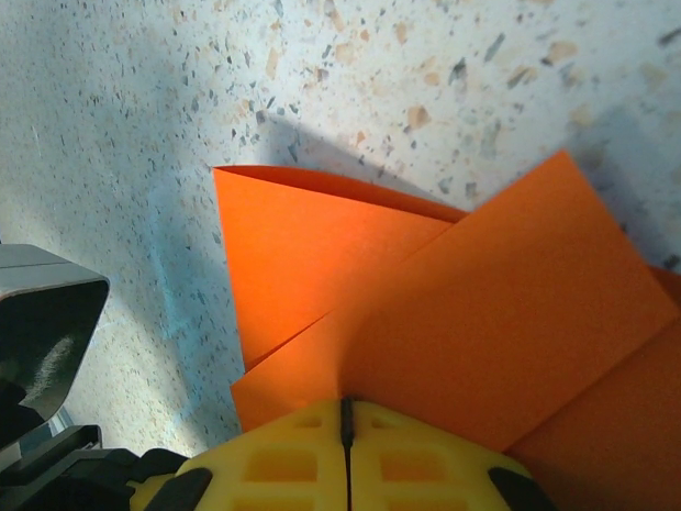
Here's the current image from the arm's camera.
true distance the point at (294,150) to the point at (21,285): 60mm
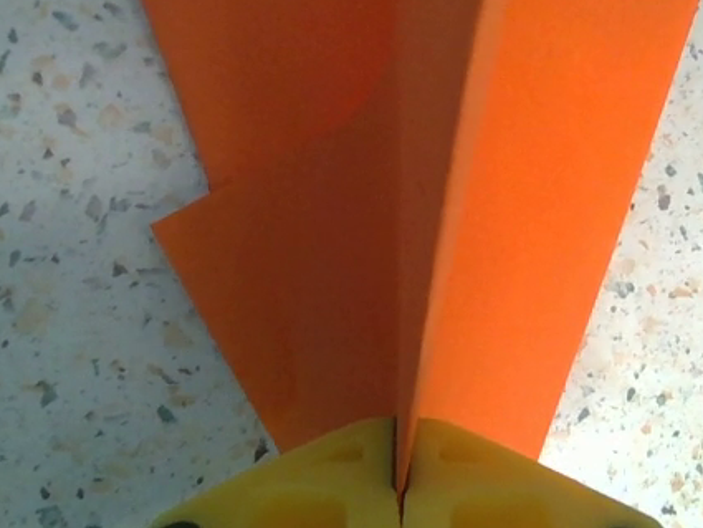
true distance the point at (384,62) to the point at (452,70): 11mm
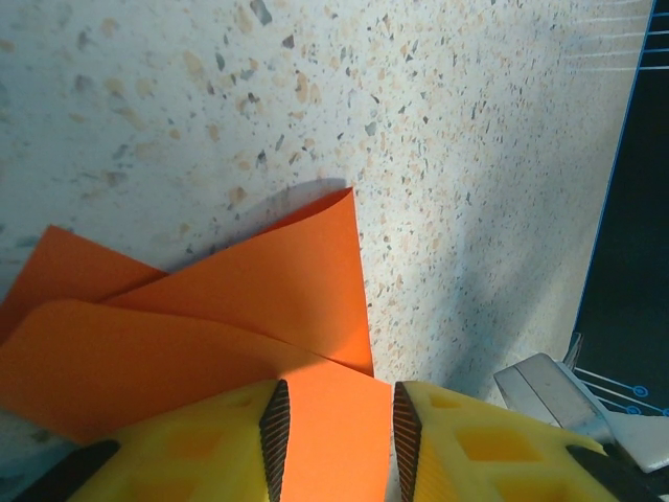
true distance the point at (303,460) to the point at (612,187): 585mm
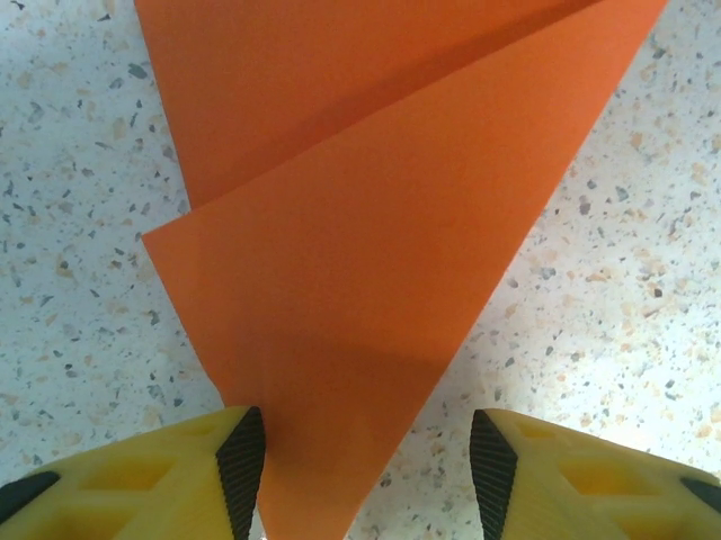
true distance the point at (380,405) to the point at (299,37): 90mm
